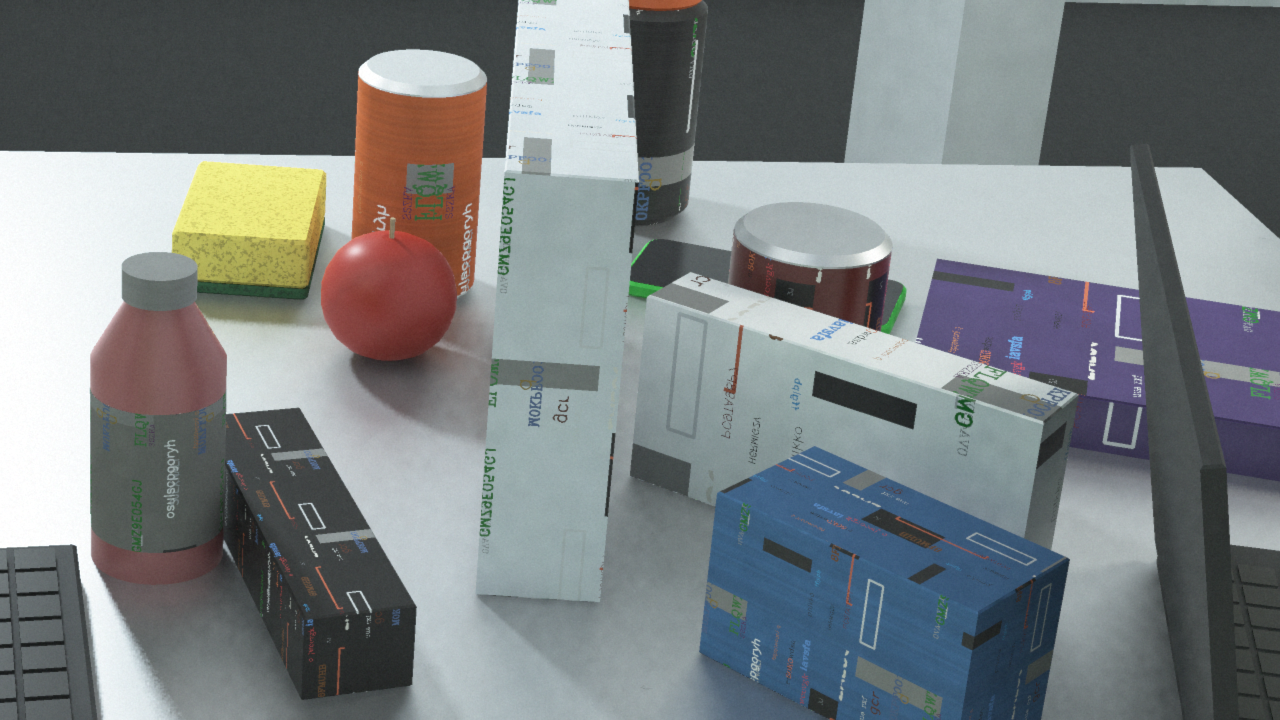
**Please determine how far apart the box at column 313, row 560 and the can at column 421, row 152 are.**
Best guess: 0.34 m.

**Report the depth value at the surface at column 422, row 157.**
Its depth is about 1.28 m.

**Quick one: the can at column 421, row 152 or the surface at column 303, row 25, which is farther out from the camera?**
It would be the surface at column 303, row 25.

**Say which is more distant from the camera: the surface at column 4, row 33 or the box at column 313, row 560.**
The surface at column 4, row 33 sits farther back.

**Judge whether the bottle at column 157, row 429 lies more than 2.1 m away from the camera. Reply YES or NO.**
NO

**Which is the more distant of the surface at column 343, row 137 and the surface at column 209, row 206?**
It's the surface at column 343, row 137.

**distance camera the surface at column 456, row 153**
I'd estimate 1.28 m.

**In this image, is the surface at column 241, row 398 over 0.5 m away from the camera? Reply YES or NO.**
YES

